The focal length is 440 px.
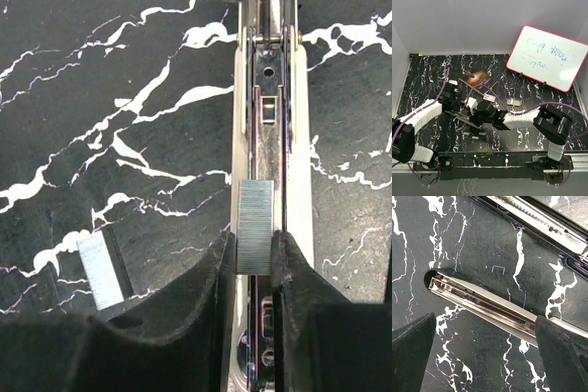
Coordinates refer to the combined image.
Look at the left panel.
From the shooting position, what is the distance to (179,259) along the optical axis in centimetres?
19.7

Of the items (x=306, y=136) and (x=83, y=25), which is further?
(x=83, y=25)

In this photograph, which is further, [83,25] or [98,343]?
[83,25]

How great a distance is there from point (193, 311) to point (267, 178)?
0.10 m

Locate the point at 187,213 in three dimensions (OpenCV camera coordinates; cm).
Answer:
(-0.3, 0.8, 19.8)

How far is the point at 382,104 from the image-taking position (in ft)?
0.60

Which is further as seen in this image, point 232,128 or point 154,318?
point 232,128

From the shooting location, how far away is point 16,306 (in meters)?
0.21

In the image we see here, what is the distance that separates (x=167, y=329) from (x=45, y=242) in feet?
0.51

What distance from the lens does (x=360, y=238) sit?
179 mm

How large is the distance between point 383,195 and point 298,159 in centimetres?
4.0

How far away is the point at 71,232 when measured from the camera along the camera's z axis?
0.21 m

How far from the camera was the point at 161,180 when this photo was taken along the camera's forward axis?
7.98 inches

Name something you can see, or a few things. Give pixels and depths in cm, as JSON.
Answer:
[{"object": "loose spare strip", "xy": [103, 271], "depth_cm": 19.6}]

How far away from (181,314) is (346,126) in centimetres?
13.6

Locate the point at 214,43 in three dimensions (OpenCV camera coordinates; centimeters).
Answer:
(0.9, -7.1, 20.4)

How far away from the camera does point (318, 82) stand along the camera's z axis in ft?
0.62

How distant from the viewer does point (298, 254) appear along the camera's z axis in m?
0.12
